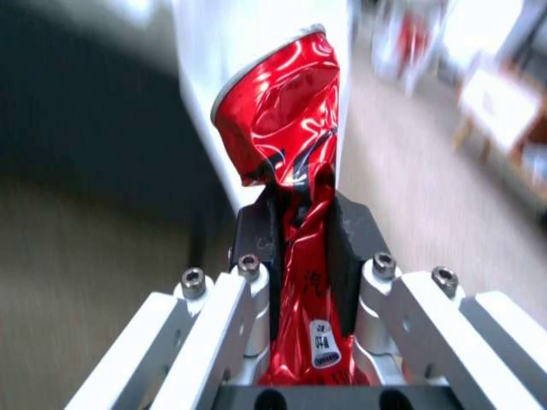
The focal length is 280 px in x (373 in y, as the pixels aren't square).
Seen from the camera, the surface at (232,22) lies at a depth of 8.3in.
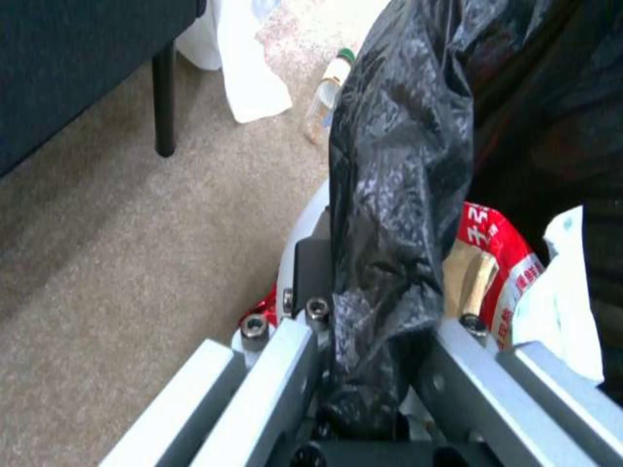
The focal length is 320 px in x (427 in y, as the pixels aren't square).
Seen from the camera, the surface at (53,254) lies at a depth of 15.2in.
